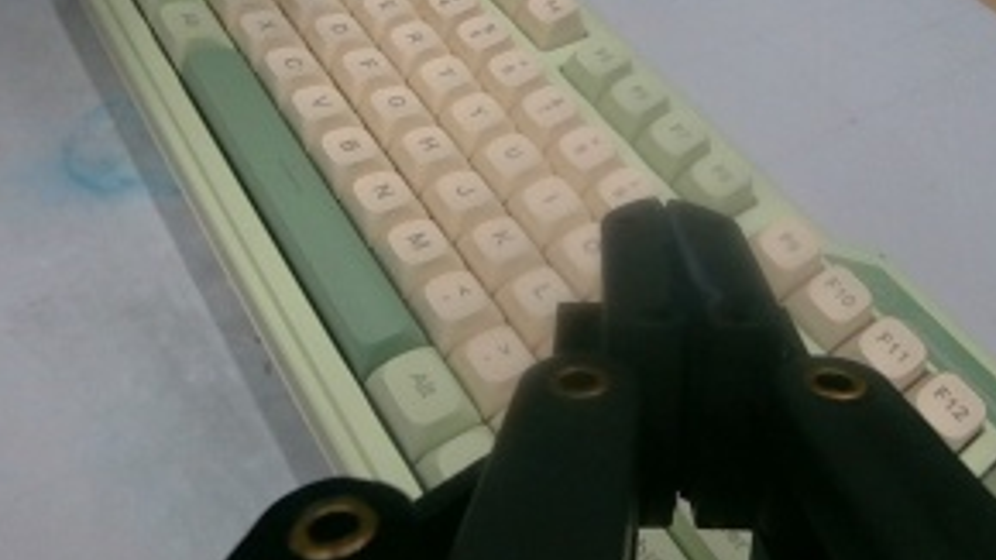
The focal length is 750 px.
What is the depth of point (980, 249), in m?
0.28
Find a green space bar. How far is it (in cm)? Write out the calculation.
Location: (376, 331)
Endpoints: (268, 223), (323, 189)
Apparent size = √((323 − 268)² + (223 − 189)²) = 65 px
Physical size ≈ 1.6 cm
Distance = focal length × physical size / apparent size = 750 × 1.6 / 65 = 18.5 cm
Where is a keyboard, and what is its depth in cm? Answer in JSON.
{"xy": [410, 115], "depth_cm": 21.5}
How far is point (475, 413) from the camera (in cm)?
16.7
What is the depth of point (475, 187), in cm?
20.3
